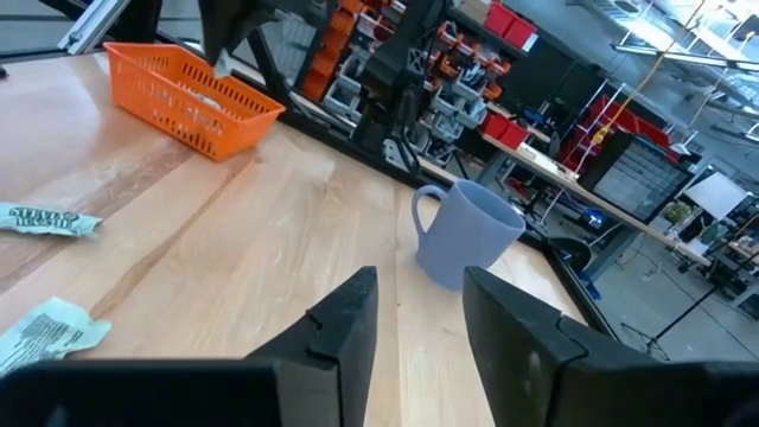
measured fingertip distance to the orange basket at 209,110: 33.5 cm
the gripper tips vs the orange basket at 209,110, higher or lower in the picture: lower
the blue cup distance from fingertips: 27.9 cm
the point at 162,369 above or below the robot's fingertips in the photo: below
